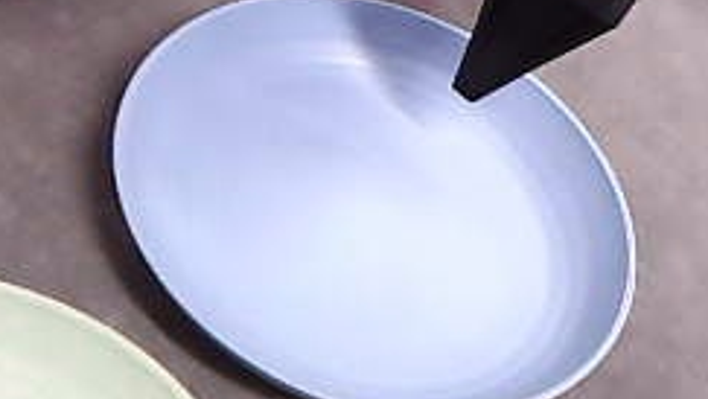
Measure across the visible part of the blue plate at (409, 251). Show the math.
True span ≈ 20.1 cm
Edges: (145, 58), (599, 360)
Span in the image = √((599 - 145)² + (360 - 58)²) = 545 px
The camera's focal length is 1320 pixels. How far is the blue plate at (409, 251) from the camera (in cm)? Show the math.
Depth = focal length · true span / span in the image = 1320 · 20.1 / 545 = 48.7 cm
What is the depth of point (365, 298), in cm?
47.9
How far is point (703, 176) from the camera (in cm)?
59.9
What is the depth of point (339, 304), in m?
0.473
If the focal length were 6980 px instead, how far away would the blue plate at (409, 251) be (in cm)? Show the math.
Depth = focal length · true span / span in the image = 6980 · 20.1 / 545 = 257.4 cm
